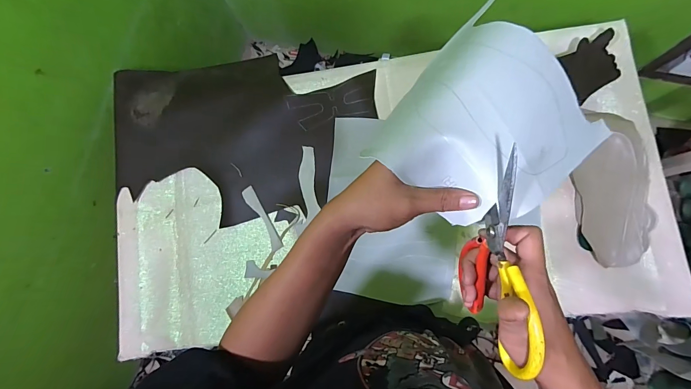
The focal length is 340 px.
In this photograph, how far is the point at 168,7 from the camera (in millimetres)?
1095

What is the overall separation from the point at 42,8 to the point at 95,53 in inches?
5.70

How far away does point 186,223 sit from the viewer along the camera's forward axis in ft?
2.58

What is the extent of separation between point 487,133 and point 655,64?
1200mm

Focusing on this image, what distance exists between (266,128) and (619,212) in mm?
748

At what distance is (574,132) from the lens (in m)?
0.34

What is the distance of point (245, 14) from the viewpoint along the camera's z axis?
142.6cm

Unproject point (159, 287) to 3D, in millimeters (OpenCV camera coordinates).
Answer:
(-433, 216, 775)

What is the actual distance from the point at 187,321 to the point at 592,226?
876 millimetres

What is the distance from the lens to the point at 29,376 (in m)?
0.99

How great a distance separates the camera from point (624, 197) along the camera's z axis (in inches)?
26.20

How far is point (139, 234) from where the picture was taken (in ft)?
2.60

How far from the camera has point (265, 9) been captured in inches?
54.36

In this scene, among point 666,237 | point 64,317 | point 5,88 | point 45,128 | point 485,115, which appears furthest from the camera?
point 64,317

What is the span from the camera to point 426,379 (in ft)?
1.13

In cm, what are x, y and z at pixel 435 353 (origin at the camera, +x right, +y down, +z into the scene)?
(10.3, 18.3, 39.1)

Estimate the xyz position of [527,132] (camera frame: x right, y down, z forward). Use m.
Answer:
(0.169, -0.057, 0.319)

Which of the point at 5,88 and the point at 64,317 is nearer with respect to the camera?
the point at 5,88

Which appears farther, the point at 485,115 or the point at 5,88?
the point at 5,88

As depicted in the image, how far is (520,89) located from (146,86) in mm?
842

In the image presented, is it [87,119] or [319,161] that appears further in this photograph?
[87,119]

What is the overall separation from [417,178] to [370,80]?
52.4cm

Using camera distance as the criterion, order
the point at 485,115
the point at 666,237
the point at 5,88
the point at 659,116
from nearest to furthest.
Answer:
1. the point at 485,115
2. the point at 666,237
3. the point at 5,88
4. the point at 659,116
